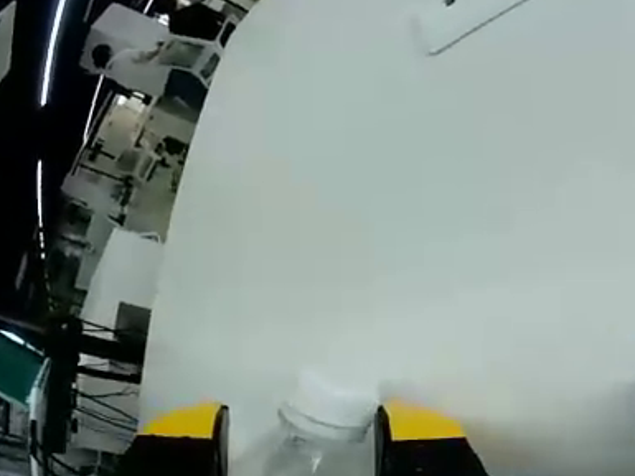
### Work out how far the surface at (541,17) is from the camera's viewpoint. In meters, please. Answer in JSON.
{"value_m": 0.117}

### Now find how far the surface at (541,17) is from the surface at (431,137). In meters, please. Answer in JSON.
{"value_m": 0.091}

### Need depth of the surface at (61,226) from the camera. In meters, please. Answer in JSON.
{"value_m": 4.123}

### So how far away from us is the surface at (274,2) in this picture (meters)? Answer in JSON.
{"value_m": 0.537}

### What's the distance from my viewpoint to the surface at (431,137) (meters)? Answer in JSON.
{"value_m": 0.158}

